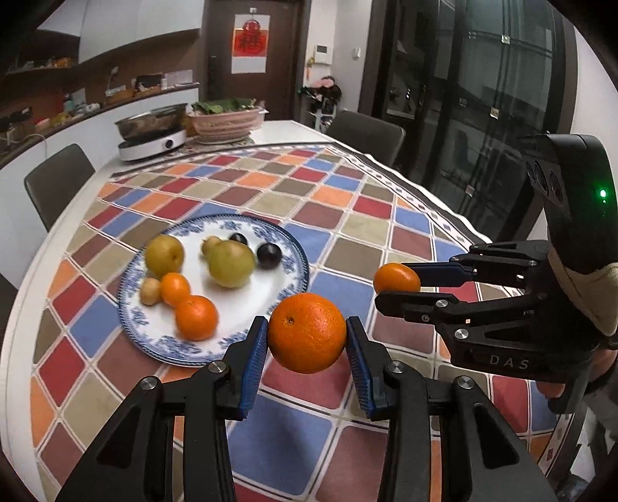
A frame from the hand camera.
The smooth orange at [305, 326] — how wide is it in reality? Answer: Roughly 36 millimeters
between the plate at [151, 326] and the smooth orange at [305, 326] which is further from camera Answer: The plate
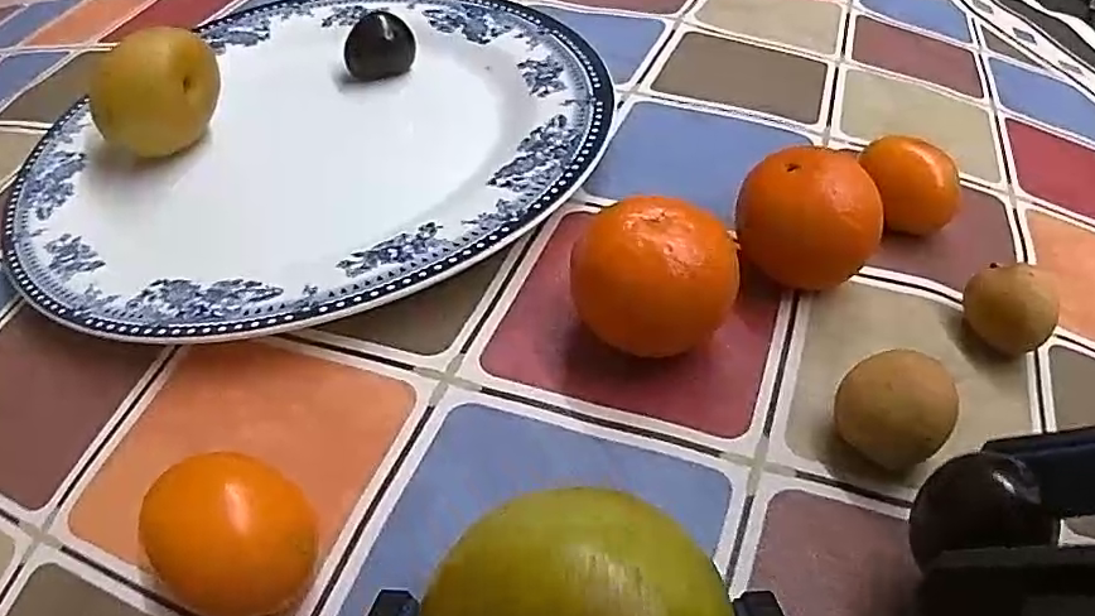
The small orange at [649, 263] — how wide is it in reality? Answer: Roughly 39 millimeters
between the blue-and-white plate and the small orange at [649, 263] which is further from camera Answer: The blue-and-white plate
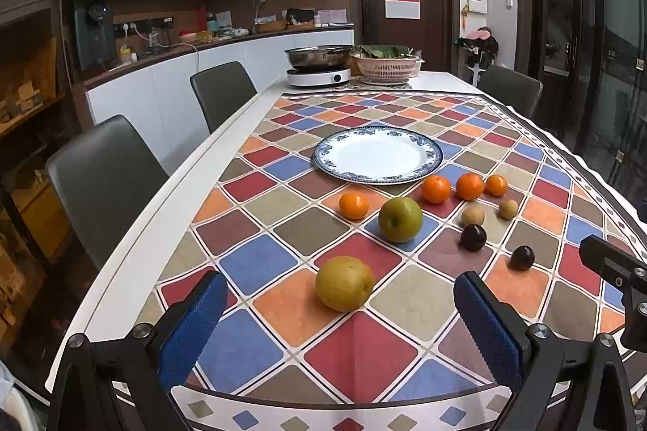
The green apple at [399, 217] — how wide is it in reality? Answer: Roughly 47 millimeters
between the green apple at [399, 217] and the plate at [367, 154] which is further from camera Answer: The plate
